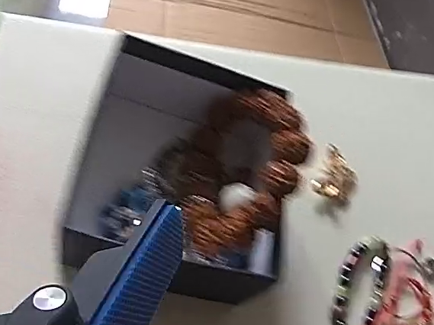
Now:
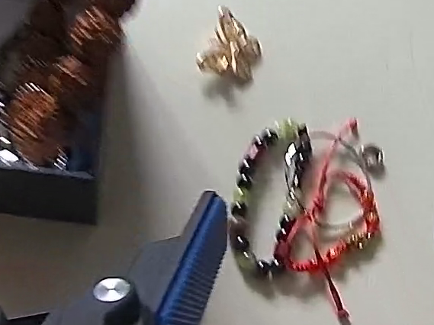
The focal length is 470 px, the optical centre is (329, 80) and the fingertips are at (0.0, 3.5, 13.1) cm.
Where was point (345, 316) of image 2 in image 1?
out of view
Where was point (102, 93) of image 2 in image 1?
[279, 218]
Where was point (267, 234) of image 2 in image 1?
[357, 320]
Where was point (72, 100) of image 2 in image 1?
[262, 222]
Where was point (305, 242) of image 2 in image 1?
out of view
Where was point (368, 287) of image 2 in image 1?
out of view
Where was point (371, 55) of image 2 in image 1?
[433, 188]
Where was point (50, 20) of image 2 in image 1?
[211, 144]
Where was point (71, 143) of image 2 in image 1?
[250, 249]
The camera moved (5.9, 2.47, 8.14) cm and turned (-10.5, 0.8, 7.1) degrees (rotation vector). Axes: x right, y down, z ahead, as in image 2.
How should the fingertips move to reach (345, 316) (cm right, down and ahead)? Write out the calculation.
Same point in image 1: out of view, so can't triangulate
Estimated depth ≈ 20.3 cm
Right of the camera ≈ 0.8 cm
Down from the camera ≈ 11.2 cm
From the fingertips = (right, down, depth) - fingertips = (0.8, 11.2, 20.3) - (0.0, 3.5, 13.1) = (0.8, 7.7, 7.2) cm
Is that point where the fingertips would close? no
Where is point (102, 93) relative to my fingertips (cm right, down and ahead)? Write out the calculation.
Same point in image 1: (279, 218)
Lens distortion: too large to triangulate
Estimated depth ≈ 15.2 cm
Right of the camera ≈ -8.0 cm
Down from the camera ≈ 0.5 cm
From the fingertips = (right, down, depth) - fingertips = (-8.0, 0.5, 15.2) - (0.0, 3.5, 13.1) = (-8.0, -3.0, 2.1) cm
Is that point where the fingertips would close? no
